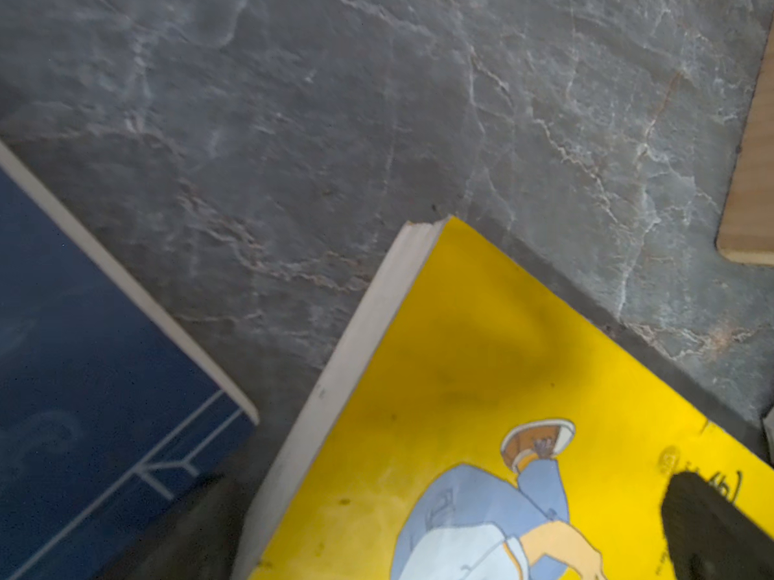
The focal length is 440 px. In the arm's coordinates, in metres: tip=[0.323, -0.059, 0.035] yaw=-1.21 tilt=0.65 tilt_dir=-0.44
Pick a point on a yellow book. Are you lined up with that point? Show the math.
Yellow book: pixel (463, 525)
Spot straight below the gripper: (422, 487)
Error right in the picture ≈ 0.011 m
Error up in the picture ≈ -0.013 m
Picture right, in the arm's axes = (cos(yaw), sin(yaw)) = (cos(-1.21), sin(-1.21)) = (0.353, -0.936)
Picture up, in the arm's axes = (-sin(yaw), cos(yaw)) = (0.936, 0.353)
Move = error right · picture right + error up · picture up = 0.011 · (0.353, -0.936) + (-0.013) · (0.936, 0.353) = (-0.008, -0.015) m
New position = tip + move = (0.323, -0.059) + (-0.008, -0.015) = (0.315, -0.074) m
Length of the move = √((-0.008)² + (-0.015)²) = 0.017 m
Lined up (within 0.02 m)? 0.017 < 0.02, so yes
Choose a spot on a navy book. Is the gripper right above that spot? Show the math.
Navy book: pixel (23, 409)
Spot straight below the gripper: (422, 487)
Error right in the picture ≈ -0.071 m
Error up in the picture ≈ 0.027 m
Picture right, in the arm's axes = (cos(yaw), sin(yaw)) = (cos(-1.21), sin(-1.21)) = (0.353, -0.936)
Picture up, in the arm's axes = (-sin(yaw), cos(yaw)) = (0.936, 0.353)
Move = error right · picture right + error up · picture up = -0.071 · (0.353, -0.936) + 0.027 · (0.936, 0.353) = (0.000, 0.076) m
New position = tip + move = (0.323, -0.059) + (0.000, 0.076) = (0.323, 0.017) m
Length of the move = √(0.000² + 0.076²) = 0.076 m
Lined up (within 0.02 m)? 0.076 ≥ 0.02, so no
